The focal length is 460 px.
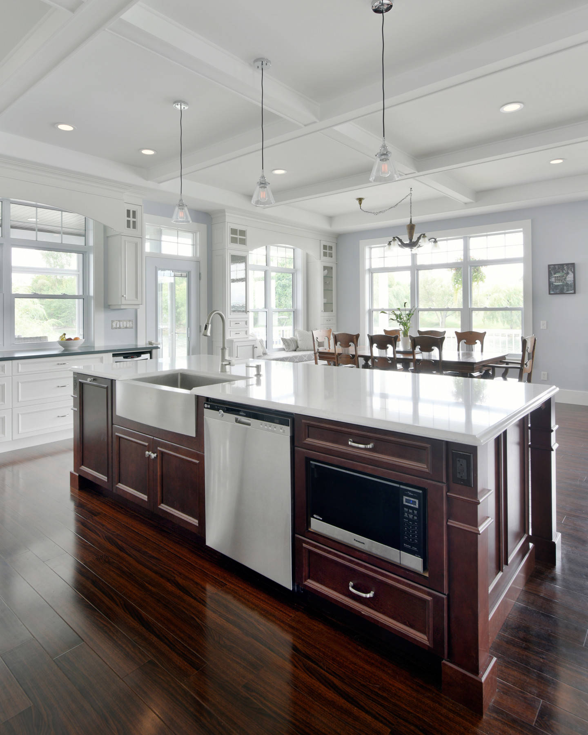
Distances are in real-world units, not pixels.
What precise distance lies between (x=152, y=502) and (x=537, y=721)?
203cm

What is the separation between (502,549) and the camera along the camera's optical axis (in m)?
1.80

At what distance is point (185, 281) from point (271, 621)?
214 inches

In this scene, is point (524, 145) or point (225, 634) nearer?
point (225, 634)

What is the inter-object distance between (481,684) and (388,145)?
470 centimetres

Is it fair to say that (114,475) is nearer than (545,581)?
No

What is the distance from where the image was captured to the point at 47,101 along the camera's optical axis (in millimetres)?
3684

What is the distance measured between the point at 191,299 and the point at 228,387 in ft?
15.1

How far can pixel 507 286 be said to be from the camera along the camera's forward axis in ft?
22.8

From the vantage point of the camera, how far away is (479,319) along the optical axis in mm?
7270

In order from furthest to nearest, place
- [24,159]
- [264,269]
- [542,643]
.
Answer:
1. [264,269]
2. [24,159]
3. [542,643]

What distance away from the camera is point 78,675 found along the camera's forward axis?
5.19ft

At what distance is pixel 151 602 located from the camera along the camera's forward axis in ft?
6.59

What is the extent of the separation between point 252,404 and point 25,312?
416cm

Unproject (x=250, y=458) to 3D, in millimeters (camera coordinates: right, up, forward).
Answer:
(-194, -412, 2080)

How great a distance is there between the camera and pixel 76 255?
215 inches

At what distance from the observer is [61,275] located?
5309 millimetres

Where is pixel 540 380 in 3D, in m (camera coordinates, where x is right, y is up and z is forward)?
(3.57, -0.19, 6.67)

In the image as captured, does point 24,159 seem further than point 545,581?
Yes

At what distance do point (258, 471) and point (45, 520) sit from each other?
5.40 ft

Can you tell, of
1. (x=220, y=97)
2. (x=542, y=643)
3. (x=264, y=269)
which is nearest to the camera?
(x=542, y=643)

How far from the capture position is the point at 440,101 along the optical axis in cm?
374

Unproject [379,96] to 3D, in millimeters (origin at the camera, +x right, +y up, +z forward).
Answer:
(620, 1957, 3324)
